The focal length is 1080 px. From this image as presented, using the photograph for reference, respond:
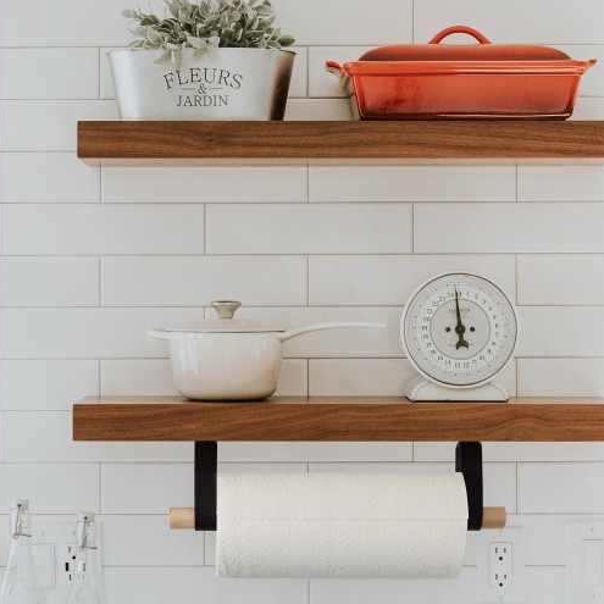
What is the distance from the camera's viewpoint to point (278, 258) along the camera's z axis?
1635mm

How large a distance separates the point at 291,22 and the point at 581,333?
0.64 m

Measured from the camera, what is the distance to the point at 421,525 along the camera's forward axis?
57.0 inches

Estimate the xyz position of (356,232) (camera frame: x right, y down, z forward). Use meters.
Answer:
(0.08, -0.10, 1.63)

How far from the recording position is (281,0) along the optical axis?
64.4 inches

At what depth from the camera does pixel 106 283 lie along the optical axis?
64.8 inches

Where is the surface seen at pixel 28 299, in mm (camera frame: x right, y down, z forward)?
(-410, -3, 1650)

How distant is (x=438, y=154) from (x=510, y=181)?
0.21m

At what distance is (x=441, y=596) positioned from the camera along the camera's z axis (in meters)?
1.61

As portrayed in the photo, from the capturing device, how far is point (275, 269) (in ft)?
5.36

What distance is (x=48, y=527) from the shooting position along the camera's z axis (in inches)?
64.5

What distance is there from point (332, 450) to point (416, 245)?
334 millimetres

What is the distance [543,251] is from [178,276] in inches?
21.7

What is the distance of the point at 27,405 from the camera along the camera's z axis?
64.8 inches

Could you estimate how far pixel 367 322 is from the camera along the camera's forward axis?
1559 millimetres

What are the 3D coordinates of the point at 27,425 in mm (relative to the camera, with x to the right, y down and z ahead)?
(-412, 186, 1645)

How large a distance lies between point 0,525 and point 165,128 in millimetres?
652

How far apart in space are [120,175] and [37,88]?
0.18 m
